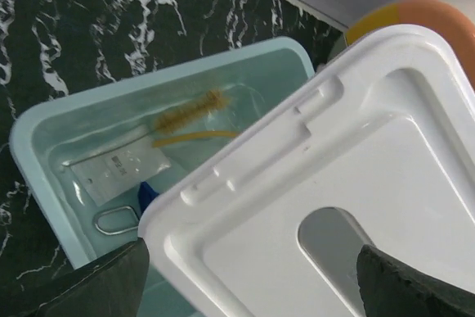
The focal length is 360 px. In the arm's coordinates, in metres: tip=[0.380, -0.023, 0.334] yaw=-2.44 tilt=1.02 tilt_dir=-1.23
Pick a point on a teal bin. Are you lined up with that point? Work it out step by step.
Teal bin: at (58, 124)
Spot straight below the gripper: (193, 234)
Gap right in the picture ≈ -0.069 m
Gap up in the picture ≈ 0.081 m
Picture right, in the arm's axes = (cos(yaw), sin(yaw)) = (cos(-2.44), sin(-2.44)) = (-0.764, -0.645)
Picture up, in the arm's axes = (-sin(yaw), cos(yaw)) = (0.645, -0.764)
Move = gap right * picture right + gap up * picture up = -0.069 * (-0.764, -0.645) + 0.081 * (0.645, -0.764) = (0.105, -0.017) m
New position = tip + move = (0.380, -0.023) + (0.105, -0.017) = (0.485, -0.040) m
Distance to move = sqrt(0.105^2 + (-0.017)^2) = 0.106 m
Lined up (within 0.02 m)? 0.106 >= 0.02, so no
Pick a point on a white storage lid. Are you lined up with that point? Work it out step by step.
White storage lid: at (375, 147)
Spot straight below the gripper: (193, 234)
Gap right in the picture ≈ 0.078 m
Gap up in the picture ≈ 0.048 m
Picture right, in the arm's axes = (cos(yaw), sin(yaw)) = (cos(-2.44), sin(-2.44)) = (-0.764, -0.645)
Picture up, in the arm's axes = (-sin(yaw), cos(yaw)) = (0.645, -0.764)
Move = gap right * picture right + gap up * picture up = 0.078 * (-0.764, -0.645) + 0.048 * (0.645, -0.764) = (-0.029, -0.087) m
New position = tip + move = (0.380, -0.023) + (-0.029, -0.087) = (0.351, -0.110) m
Distance to move = sqrt((-0.029)^2 + (-0.087)^2) = 0.092 m
Lined up (within 0.02 m)? 0.092 >= 0.02, so no
